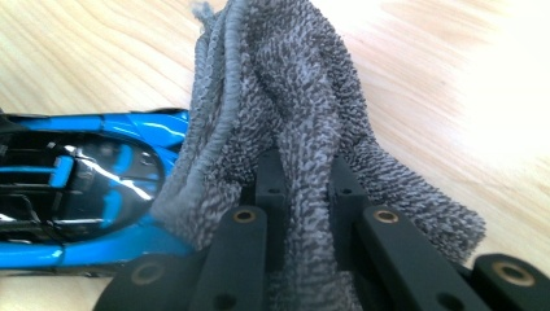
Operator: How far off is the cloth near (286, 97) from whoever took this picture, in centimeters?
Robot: 9.4 centimeters
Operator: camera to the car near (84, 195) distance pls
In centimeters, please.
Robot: 9.8 centimeters
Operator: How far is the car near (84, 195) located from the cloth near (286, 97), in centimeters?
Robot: 7.8 centimeters
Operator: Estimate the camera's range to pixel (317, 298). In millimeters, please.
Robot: 68 millimeters
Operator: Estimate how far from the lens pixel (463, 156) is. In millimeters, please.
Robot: 134 millimeters
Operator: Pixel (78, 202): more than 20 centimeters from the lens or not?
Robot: no
